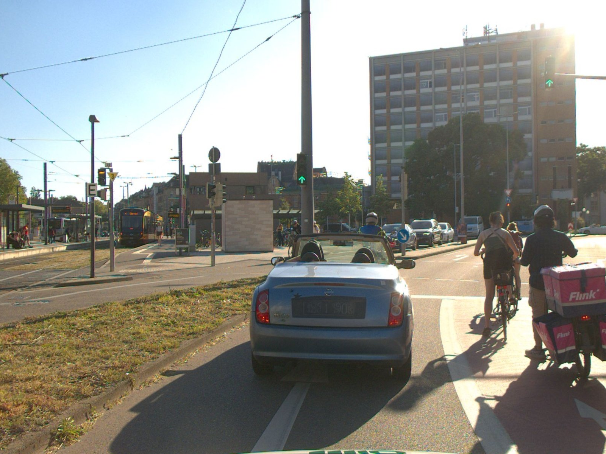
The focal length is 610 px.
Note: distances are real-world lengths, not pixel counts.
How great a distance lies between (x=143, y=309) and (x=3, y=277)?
44.2ft

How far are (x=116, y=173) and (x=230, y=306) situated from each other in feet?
42.2

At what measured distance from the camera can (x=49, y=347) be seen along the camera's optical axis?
7.01m

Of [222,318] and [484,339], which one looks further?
[222,318]

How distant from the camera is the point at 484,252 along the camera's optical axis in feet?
29.6

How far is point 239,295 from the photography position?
11.8 metres

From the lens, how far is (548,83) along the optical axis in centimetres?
1648

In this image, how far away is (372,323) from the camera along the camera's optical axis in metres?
5.69

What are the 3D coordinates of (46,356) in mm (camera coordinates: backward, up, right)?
(-6674, -1325, -2745)

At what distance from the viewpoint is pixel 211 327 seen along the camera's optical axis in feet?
27.5

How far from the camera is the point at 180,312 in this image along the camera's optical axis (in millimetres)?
9645

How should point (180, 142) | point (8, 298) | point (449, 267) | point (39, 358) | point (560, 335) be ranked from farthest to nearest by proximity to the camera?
point (180, 142), point (449, 267), point (8, 298), point (39, 358), point (560, 335)

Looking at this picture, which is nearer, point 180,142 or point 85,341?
point 85,341

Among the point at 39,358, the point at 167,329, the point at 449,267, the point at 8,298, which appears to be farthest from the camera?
the point at 449,267

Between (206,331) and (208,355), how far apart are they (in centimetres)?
92

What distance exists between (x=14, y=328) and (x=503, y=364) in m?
6.50

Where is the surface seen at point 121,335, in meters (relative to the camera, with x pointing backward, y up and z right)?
(-7.80, -1.30, -2.29)

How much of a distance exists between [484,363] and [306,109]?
10720mm

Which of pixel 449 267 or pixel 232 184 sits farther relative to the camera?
pixel 232 184

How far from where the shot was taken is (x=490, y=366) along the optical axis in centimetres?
668

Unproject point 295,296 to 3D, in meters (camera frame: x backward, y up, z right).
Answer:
(-5.79, -0.63, -0.07)

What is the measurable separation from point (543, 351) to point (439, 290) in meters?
7.04

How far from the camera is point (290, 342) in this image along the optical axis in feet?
18.9
